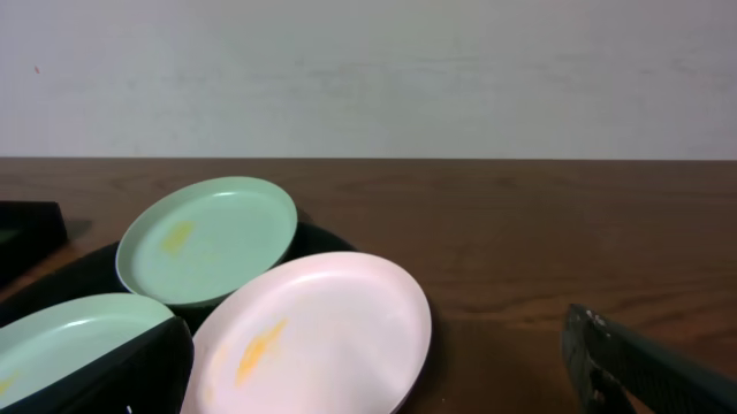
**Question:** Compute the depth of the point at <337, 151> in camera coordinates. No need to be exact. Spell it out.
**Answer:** six hundred twenty-four millimetres

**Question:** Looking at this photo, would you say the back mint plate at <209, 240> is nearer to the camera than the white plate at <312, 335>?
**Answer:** no

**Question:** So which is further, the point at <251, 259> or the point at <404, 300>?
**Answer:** the point at <251, 259>

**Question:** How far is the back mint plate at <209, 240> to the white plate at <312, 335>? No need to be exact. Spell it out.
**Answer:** one hundred eighty-one millimetres

